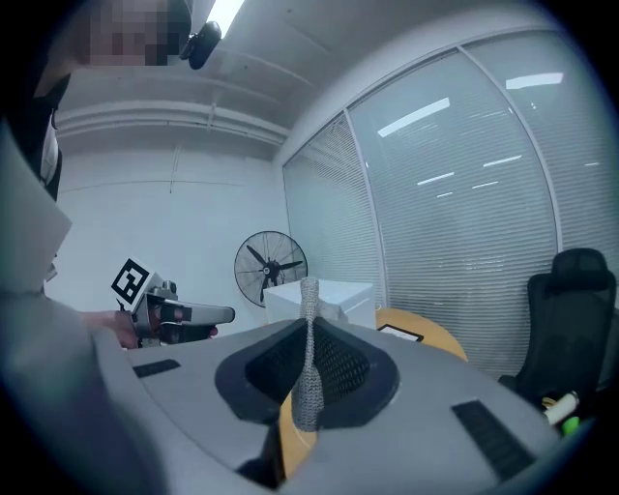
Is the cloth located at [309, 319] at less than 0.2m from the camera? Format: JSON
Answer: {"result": true}
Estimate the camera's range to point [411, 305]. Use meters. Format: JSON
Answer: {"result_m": 0.80}
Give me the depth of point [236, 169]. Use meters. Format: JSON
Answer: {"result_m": 1.64}
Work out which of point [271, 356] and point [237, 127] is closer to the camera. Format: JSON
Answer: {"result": "point [271, 356]"}
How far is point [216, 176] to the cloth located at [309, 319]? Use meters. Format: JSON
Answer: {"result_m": 2.00}
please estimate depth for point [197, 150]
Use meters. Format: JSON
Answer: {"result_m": 1.34}
